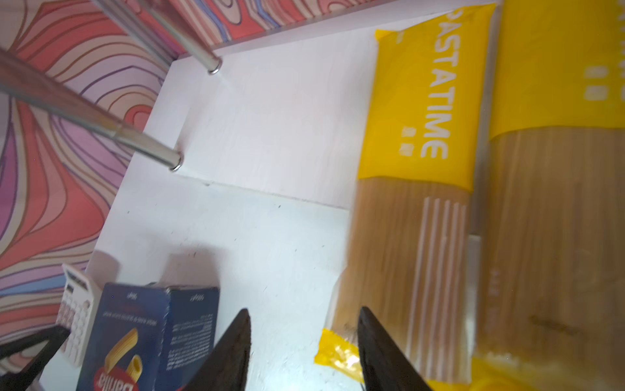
[request] Which is closest to the camera between the point at (140, 374) and the point at (208, 376)?
[reply] The point at (208, 376)
[request] Which has the larger distance to the camera, the point at (475, 373) or the point at (133, 56)?
[reply] The point at (133, 56)
[request] Estimate the distance from the camera to the point at (176, 367).
[reply] 23.1 cm
[request] How far is the point at (456, 13) away from the point at (208, 376)?
[reply] 26.6 cm
[request] What's the z-distance of the point at (456, 13) from the camera?
[reply] 17.7 cm
[request] Is the point at (423, 91) out past 8 cm from the camera?
[reply] Yep
[request] If I drew a straight line from the point at (140, 374) to the point at (423, 91), how long would it be?
[reply] 36.7 cm
